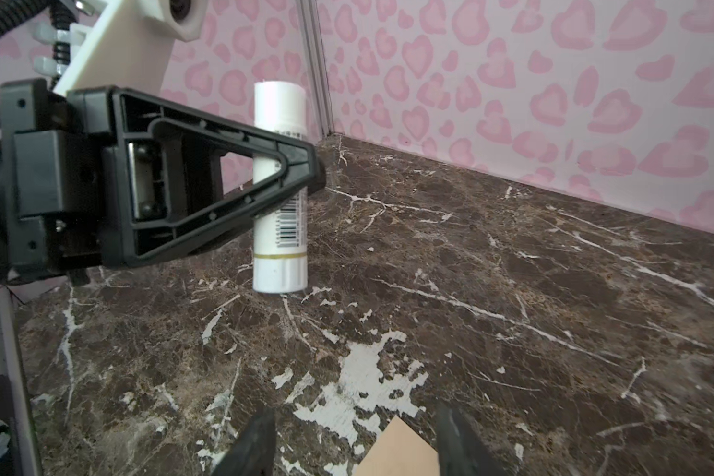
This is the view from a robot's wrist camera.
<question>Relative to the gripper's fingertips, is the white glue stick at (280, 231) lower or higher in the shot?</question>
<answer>Higher</answer>
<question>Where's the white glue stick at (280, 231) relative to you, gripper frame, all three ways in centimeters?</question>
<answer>Left: 3.1 cm / up: 1.6 cm / forward: 6.4 cm</answer>
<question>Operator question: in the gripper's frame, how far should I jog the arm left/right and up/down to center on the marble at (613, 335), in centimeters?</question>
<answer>Right: 28.1 cm / down: 17.6 cm</answer>
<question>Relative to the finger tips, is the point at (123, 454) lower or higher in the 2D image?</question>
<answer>Lower</answer>
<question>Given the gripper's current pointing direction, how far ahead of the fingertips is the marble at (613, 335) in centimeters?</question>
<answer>18.8 cm</answer>
